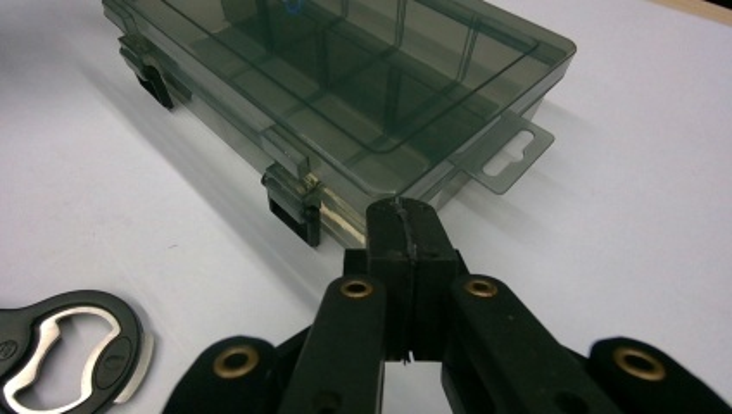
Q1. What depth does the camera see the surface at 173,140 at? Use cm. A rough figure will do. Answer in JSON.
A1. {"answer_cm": 19}

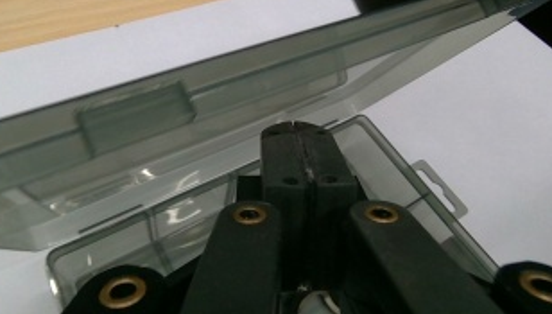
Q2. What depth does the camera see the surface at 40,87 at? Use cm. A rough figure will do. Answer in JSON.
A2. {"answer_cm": 27}

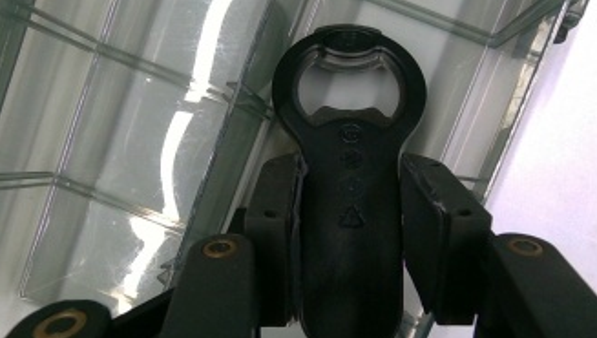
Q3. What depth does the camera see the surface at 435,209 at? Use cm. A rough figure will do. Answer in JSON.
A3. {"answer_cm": 8}

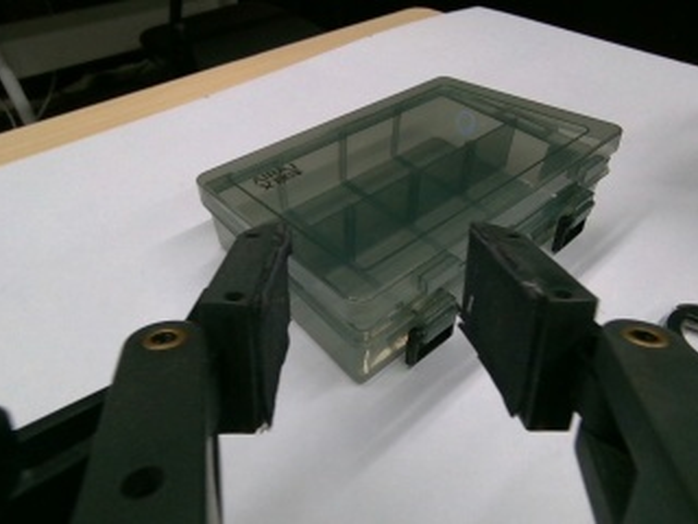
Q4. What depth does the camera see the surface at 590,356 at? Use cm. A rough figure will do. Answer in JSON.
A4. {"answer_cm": 8}

